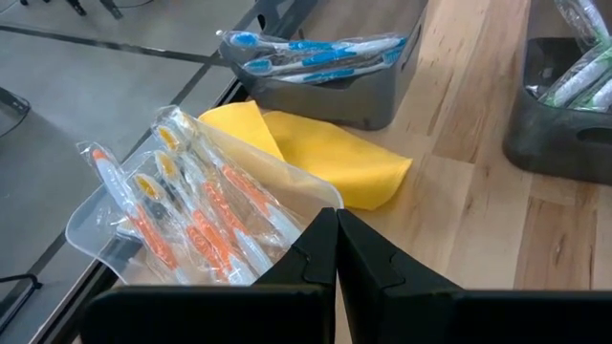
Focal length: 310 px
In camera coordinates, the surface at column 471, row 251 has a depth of 24.0 cm.
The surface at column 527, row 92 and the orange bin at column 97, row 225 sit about 33.9 cm from each other.
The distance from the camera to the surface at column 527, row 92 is 20.7 cm.
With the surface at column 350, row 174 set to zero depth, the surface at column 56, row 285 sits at 115.1 cm.
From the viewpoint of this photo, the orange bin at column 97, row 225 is 25.3 cm away.
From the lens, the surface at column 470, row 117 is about 30.5 cm away.
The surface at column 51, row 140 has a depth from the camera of 206.0 cm.
